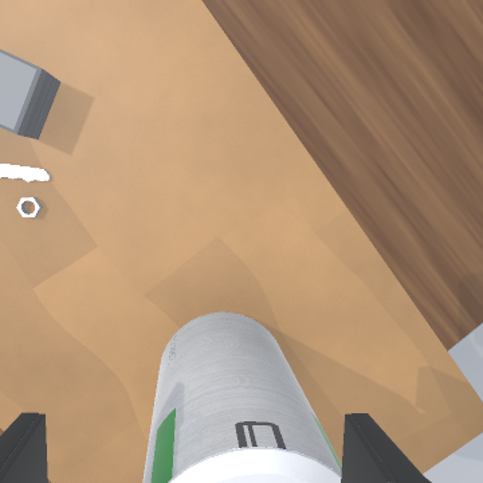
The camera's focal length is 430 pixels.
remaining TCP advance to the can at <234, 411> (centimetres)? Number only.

2.4

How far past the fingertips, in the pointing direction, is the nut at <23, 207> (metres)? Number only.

0.117

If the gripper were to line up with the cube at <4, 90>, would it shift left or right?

left

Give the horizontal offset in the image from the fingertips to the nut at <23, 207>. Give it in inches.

left: 3.4

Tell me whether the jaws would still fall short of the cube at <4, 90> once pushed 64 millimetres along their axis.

Yes

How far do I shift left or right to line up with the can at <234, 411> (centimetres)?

right: 1.1

